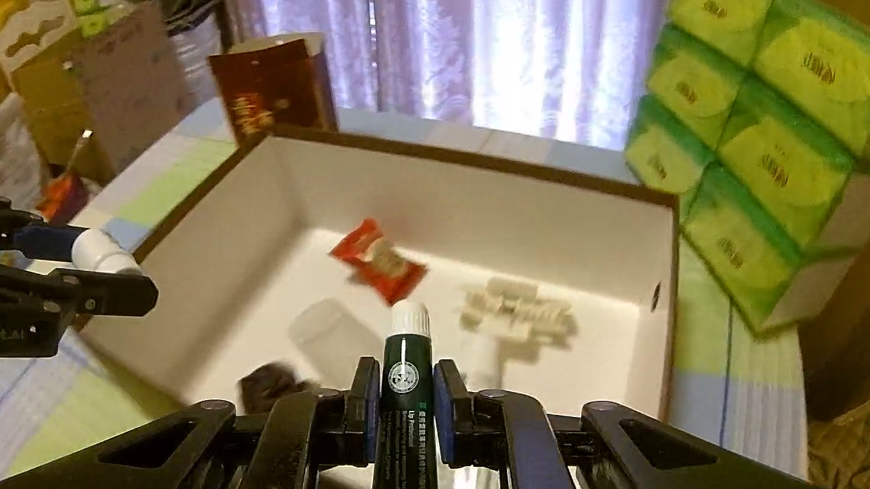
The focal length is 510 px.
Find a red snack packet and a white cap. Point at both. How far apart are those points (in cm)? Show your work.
Red snack packet: at (393, 275), depth: about 41.3 cm
White cap: at (408, 315), depth: about 14.8 cm
Gap across the image: about 1.1 cm
Depth gap = 41.3 - 14.8 = 26.5 cm
Distance = sqrt(gap across the image^2 + depth gap^2) = sqrt(1.1^2 + 26.5^2) = 26.5 cm
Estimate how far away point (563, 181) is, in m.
0.338
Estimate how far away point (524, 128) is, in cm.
148.6
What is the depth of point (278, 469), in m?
0.068
